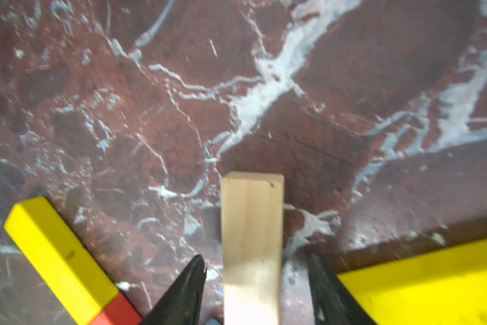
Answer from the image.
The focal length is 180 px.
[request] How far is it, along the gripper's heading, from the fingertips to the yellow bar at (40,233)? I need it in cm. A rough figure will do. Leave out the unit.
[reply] 3
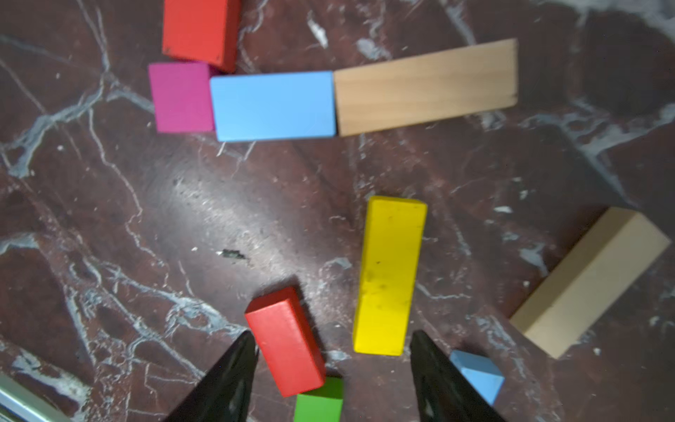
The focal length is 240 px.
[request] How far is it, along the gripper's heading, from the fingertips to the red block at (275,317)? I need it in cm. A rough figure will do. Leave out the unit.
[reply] 4
